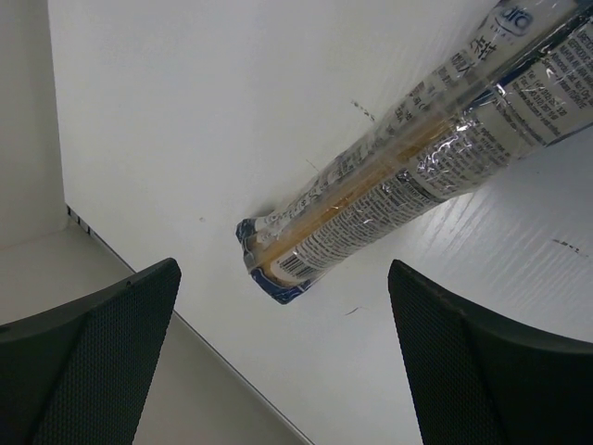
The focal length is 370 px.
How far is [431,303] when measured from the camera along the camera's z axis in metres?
0.099

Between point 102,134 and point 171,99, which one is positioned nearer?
point 171,99

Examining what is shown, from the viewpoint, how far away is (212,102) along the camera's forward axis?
0.294 meters

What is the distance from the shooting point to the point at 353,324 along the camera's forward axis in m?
0.282

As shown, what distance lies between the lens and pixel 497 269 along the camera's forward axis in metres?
0.205

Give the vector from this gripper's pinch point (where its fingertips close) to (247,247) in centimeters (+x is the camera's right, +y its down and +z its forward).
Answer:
(-3.0, -0.1, 12.1)

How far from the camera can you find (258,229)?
26.6 centimetres

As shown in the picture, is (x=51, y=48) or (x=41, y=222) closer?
(x=51, y=48)

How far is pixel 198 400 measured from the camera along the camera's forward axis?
1.454ft

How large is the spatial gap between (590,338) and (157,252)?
39.5cm

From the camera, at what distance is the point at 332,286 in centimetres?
28.2

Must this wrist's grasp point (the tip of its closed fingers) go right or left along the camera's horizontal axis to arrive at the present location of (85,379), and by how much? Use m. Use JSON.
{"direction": "left", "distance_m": 0.044}

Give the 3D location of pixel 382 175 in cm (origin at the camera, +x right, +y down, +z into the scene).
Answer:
(4.4, -2.6, 18.5)

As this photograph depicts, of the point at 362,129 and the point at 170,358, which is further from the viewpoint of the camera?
the point at 170,358

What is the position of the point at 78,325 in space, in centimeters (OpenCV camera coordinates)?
(-5.0, 2.3, 8.3)

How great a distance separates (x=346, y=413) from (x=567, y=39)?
30.7 centimetres

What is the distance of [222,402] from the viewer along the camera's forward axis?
17.65 inches

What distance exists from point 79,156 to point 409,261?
43.9cm

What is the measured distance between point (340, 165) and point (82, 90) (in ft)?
1.164

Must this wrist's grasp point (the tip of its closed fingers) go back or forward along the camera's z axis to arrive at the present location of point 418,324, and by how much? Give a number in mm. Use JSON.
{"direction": "back", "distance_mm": 40}

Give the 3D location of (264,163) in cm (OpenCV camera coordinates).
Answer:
(-2.5, -4.8, 28.2)

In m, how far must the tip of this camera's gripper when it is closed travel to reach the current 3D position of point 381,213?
0.073

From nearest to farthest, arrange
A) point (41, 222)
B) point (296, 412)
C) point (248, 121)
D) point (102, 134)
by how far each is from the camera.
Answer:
point (248, 121), point (296, 412), point (102, 134), point (41, 222)

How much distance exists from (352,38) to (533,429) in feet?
0.681

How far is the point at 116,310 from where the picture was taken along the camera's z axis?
99 mm

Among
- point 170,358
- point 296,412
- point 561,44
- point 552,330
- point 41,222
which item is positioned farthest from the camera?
point 41,222

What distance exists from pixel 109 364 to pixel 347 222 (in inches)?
5.64
